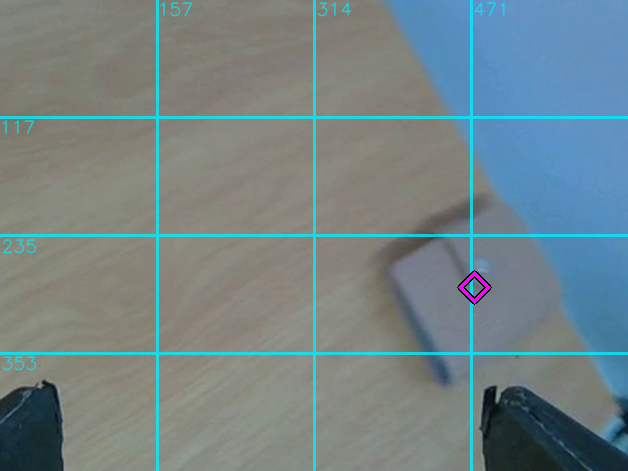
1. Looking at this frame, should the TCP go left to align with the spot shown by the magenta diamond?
No
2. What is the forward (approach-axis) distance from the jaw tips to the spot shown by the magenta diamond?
24.5 cm
